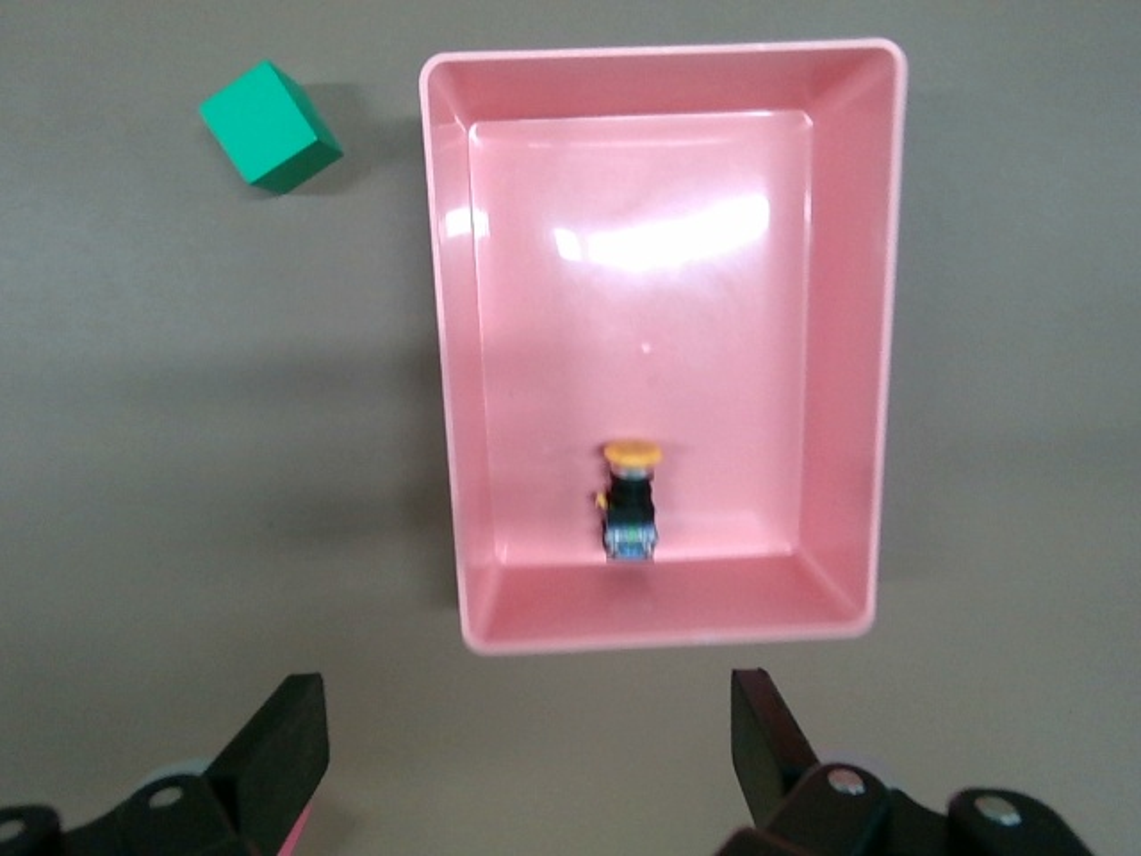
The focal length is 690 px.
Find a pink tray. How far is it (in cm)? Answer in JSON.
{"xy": [664, 222], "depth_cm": 44.4}
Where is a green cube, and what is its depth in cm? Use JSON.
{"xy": [262, 120], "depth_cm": 38.3}
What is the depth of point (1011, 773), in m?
0.54
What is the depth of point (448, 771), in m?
0.53
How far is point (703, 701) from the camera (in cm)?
52.2
